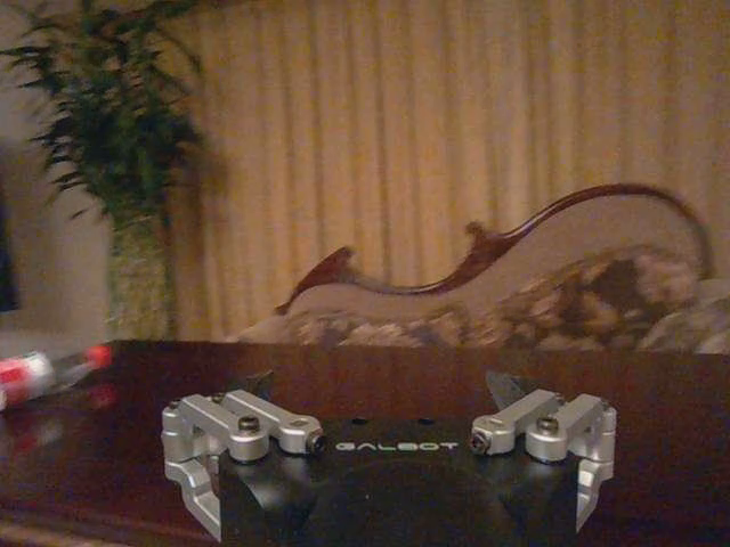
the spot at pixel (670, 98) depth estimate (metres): 1.98
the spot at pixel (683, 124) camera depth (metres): 1.98
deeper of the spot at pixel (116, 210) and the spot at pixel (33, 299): spot at pixel (33, 299)
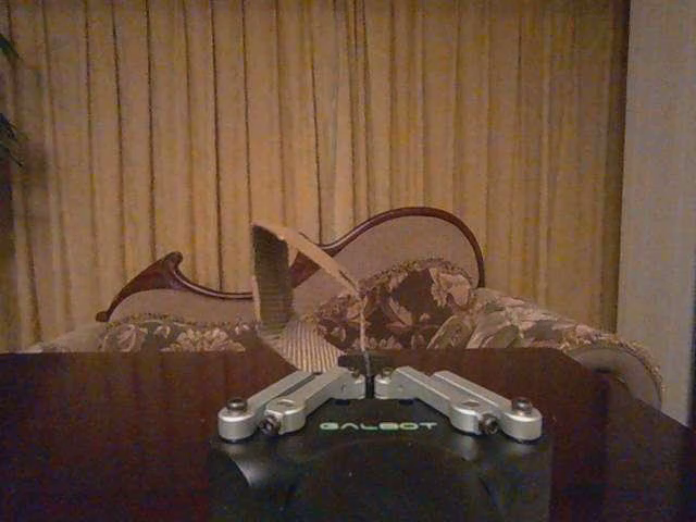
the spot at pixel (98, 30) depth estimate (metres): 2.24
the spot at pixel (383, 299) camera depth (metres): 1.60
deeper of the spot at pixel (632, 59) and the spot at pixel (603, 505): spot at pixel (632, 59)
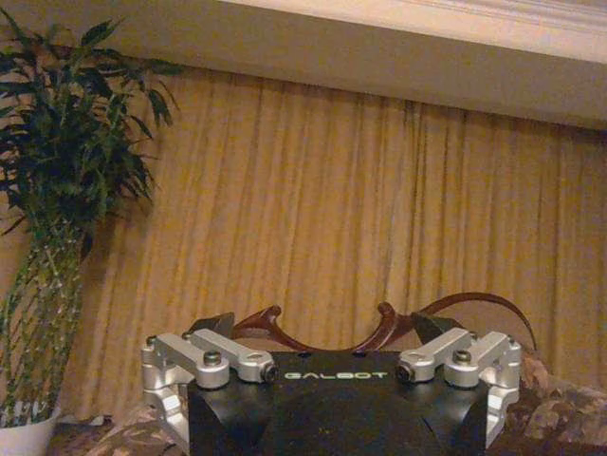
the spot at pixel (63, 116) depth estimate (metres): 1.58
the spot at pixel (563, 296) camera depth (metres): 2.50
